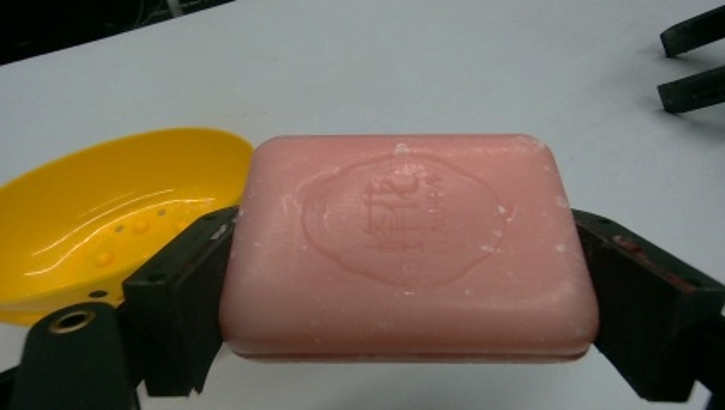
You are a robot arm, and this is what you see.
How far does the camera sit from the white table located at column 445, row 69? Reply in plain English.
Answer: Depth: 300 millimeters.
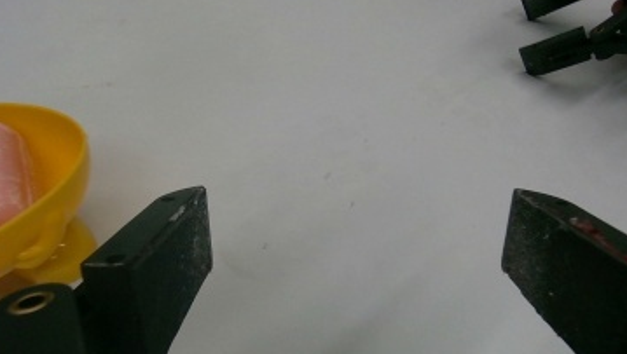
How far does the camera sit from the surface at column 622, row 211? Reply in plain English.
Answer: Depth: 208 millimeters.
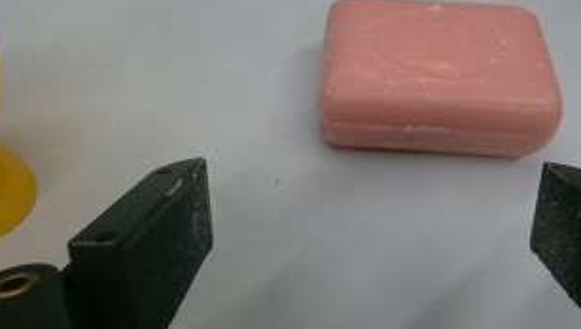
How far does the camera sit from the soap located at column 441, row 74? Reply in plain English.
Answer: Depth: 122 millimeters.
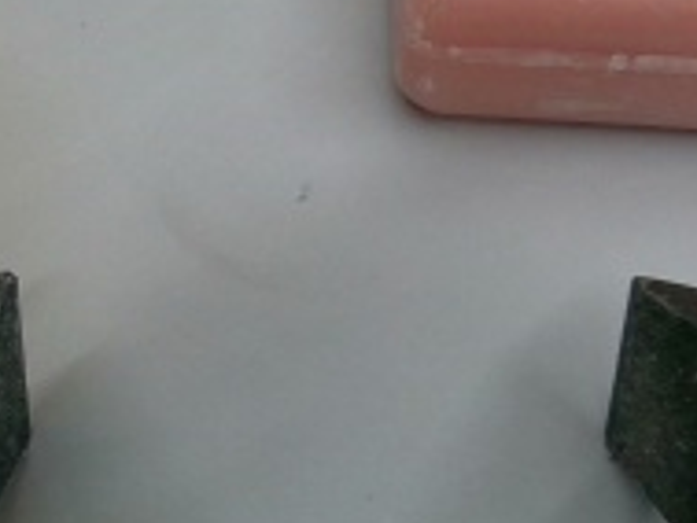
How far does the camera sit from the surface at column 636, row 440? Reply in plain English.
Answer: Depth: 94 millimeters.
